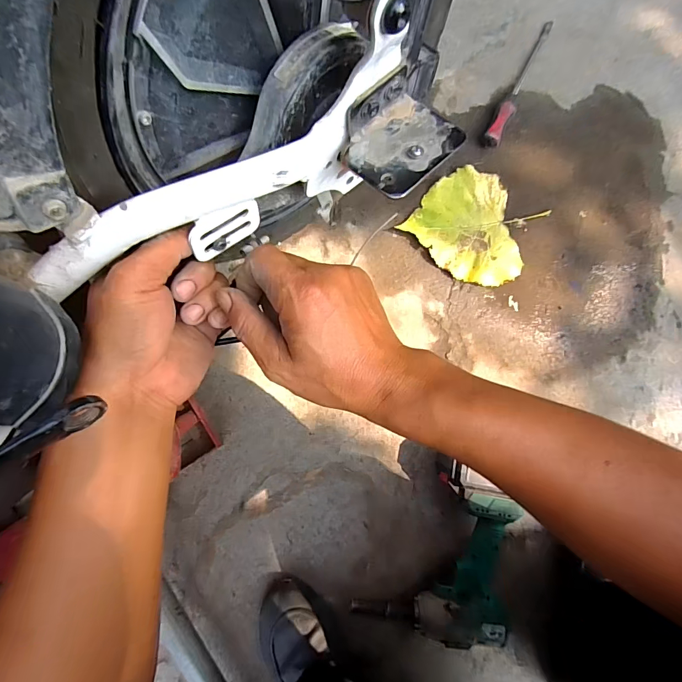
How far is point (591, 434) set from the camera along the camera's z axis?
0.691ft

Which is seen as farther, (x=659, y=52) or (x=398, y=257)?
(x=659, y=52)

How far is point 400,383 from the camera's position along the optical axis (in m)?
0.233

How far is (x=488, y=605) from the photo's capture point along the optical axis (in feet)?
1.630

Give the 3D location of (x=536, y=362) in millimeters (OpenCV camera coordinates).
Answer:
(305, 34, 602)

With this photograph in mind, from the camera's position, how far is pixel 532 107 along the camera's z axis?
25.87 inches

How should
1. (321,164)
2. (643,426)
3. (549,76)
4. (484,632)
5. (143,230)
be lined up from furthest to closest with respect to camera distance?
(549,76)
(643,426)
(484,632)
(321,164)
(143,230)

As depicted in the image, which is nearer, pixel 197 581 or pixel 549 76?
pixel 197 581

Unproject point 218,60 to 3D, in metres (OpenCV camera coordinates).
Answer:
(-0.070, -0.160, 0.219)

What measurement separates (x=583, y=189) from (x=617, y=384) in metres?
0.325

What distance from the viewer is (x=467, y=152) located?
2.116ft

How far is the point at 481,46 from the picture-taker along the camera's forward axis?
671 mm

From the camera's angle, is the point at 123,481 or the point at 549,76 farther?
the point at 549,76

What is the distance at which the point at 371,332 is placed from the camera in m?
0.238

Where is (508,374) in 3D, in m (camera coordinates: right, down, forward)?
(0.258, 0.052, 0.595)

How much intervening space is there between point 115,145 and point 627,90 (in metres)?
0.841

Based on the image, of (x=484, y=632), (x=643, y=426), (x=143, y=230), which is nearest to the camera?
(x=143, y=230)

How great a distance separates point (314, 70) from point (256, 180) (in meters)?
0.071

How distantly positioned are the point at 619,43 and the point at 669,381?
24.50 inches

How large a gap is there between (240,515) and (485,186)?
628 millimetres

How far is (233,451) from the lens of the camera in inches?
21.35

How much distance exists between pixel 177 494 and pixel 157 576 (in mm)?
322

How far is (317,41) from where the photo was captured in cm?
22.5
